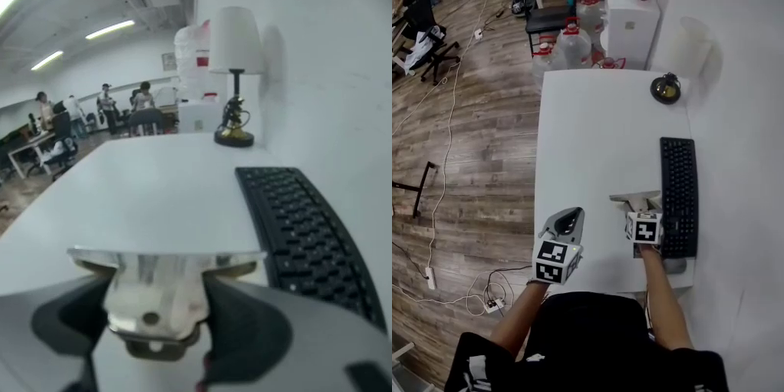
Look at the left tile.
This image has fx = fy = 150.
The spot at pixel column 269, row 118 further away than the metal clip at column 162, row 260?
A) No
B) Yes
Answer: B)
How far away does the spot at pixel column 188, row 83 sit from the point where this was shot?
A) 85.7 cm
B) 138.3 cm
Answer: A)
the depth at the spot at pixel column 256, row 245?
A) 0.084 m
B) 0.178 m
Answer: B)
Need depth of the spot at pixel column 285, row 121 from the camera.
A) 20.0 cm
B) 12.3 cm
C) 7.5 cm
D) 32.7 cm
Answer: D)
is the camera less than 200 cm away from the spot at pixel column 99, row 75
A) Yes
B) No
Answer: B)
